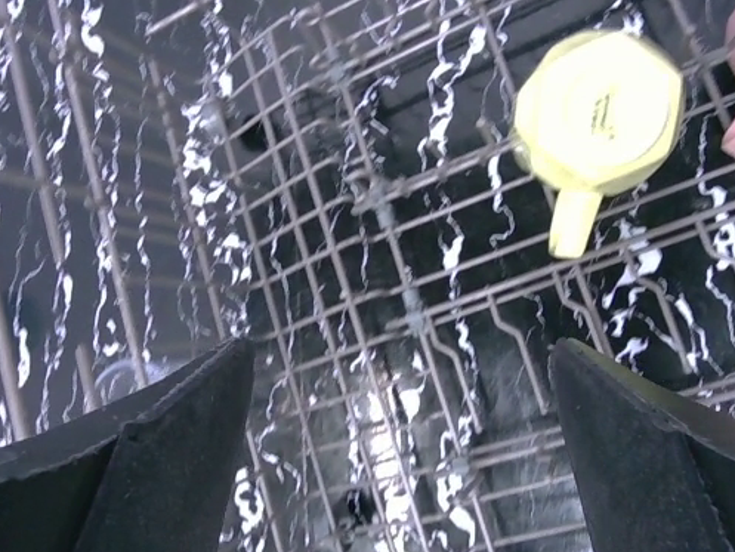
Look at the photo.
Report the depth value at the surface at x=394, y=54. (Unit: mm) About 446 millimetres from the camera.
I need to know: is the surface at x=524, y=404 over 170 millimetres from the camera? yep
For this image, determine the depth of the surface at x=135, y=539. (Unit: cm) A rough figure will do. Roughly 9 centimetres from the viewpoint.
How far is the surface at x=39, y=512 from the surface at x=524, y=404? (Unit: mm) It's about 359 millimetres.
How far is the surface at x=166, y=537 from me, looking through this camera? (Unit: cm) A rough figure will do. Somewhere near 10 centimetres.
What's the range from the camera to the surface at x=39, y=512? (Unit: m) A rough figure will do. Depth: 0.07 metres.
